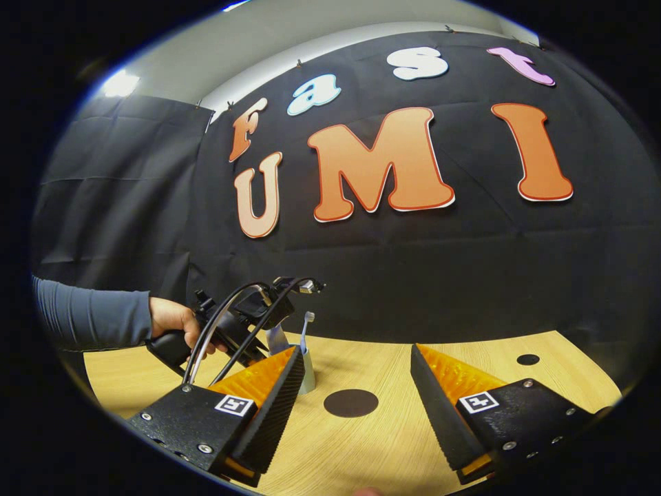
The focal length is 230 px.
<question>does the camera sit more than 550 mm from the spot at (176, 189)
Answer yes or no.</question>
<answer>Yes</answer>
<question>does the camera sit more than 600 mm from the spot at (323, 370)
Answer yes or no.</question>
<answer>No</answer>
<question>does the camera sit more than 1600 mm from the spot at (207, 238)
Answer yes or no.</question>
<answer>No</answer>
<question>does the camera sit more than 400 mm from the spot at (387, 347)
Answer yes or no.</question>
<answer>Yes</answer>
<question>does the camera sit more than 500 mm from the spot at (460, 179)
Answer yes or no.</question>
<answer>No</answer>
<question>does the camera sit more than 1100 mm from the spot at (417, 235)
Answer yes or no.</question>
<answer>No</answer>
